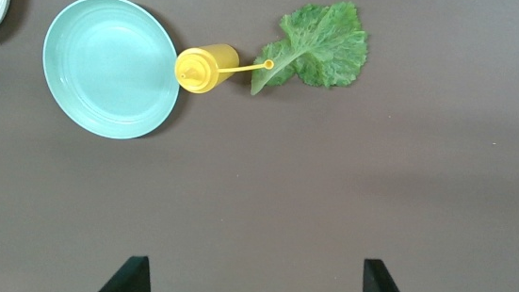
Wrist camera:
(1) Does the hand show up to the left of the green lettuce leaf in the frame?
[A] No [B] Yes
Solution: B
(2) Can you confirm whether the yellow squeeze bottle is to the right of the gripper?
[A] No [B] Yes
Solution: A
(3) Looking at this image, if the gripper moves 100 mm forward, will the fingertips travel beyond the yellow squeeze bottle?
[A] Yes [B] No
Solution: B
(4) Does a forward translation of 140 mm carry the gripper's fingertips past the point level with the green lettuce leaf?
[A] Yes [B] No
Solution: B
